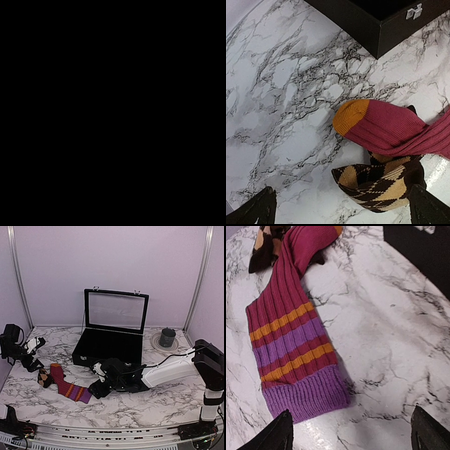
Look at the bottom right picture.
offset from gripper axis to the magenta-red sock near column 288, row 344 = 64 mm to the left; 1 mm up
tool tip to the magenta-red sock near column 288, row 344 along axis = 90 mm
